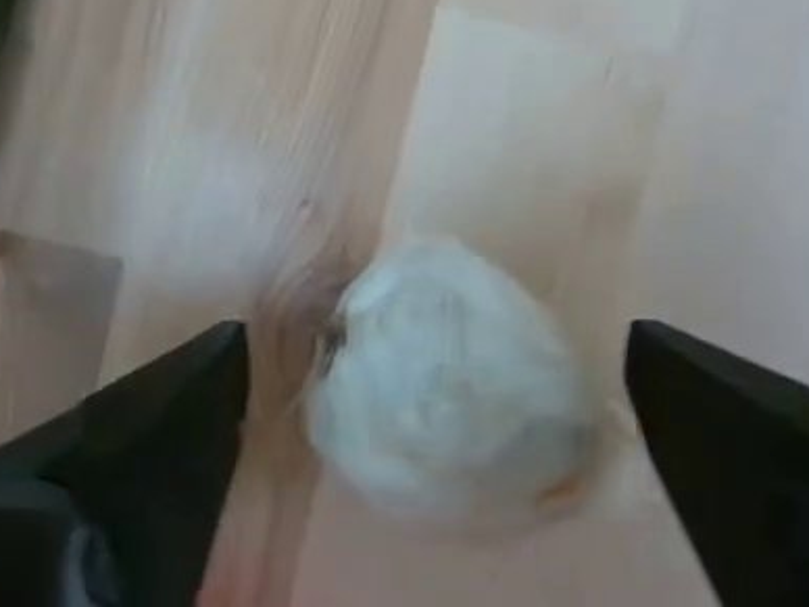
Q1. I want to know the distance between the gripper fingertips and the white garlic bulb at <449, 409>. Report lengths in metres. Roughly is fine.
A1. 0.02

